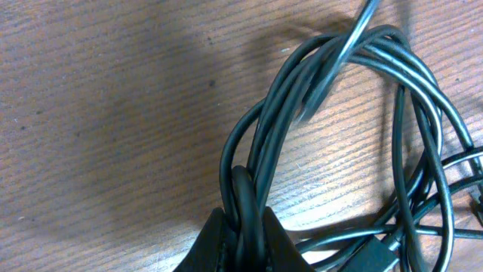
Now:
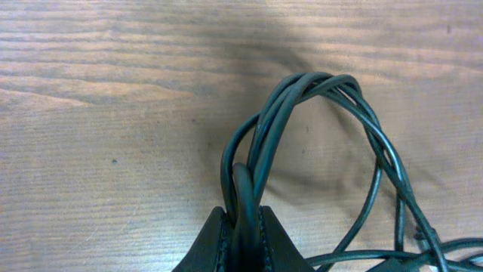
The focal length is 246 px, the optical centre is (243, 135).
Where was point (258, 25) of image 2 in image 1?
out of view
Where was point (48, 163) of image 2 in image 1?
out of view
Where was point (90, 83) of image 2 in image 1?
out of view
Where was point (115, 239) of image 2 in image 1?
out of view
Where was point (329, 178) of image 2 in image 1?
hidden
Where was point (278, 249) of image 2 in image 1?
on the gripper
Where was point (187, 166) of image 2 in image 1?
[15, 159]
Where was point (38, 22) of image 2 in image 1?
out of view
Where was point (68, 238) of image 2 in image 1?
out of view
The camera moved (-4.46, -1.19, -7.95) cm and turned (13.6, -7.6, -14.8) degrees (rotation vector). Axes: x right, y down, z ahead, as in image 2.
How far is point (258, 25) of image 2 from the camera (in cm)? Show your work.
Same point in image 1: out of view, so can't triangulate
Estimated depth ≈ 22.9 cm
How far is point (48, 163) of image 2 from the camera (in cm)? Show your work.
Same point in image 1: out of view, so can't triangulate
Estimated depth ≈ 19.4 cm
